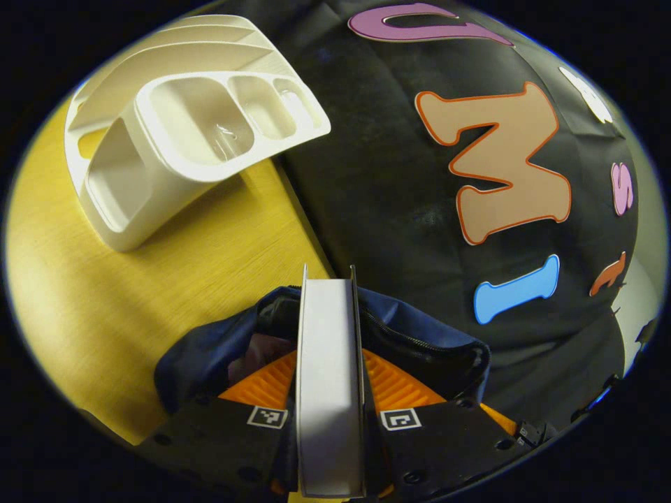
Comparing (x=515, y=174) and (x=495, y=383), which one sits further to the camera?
(x=495, y=383)

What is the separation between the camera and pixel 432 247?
41.1 centimetres

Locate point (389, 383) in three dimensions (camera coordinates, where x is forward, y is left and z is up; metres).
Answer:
(0.091, -0.027, -0.074)

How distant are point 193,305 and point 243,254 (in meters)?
0.125

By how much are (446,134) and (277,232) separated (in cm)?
35.4

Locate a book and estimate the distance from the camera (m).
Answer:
(327, 321), 0.124 m

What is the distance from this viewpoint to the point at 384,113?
0.974 feet

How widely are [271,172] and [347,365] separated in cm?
41.8

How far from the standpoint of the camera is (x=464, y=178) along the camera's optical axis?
32.1 cm

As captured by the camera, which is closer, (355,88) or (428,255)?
(355,88)

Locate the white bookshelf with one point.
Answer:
(189, 133)

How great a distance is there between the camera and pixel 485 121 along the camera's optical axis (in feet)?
0.782

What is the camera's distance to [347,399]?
0.086 m

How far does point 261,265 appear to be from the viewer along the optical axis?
34.8 centimetres

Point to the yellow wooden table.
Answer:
(119,293)

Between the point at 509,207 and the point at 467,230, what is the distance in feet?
0.344

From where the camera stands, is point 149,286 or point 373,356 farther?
point 149,286

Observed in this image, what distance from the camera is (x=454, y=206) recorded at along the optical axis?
1.176 ft

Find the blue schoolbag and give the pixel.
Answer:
(196,353)

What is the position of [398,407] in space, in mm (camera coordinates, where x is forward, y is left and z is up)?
(71, -27, -76)

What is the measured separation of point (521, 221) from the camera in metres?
0.327
